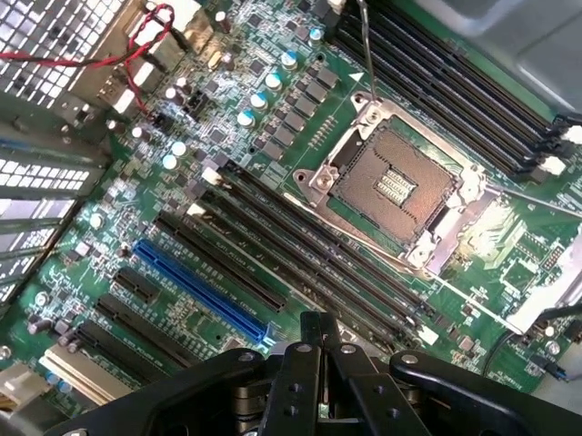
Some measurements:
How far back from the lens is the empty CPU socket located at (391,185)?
0.208 meters
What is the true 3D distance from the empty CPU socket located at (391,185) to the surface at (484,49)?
0.093 meters
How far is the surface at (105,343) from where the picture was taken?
0.209 meters
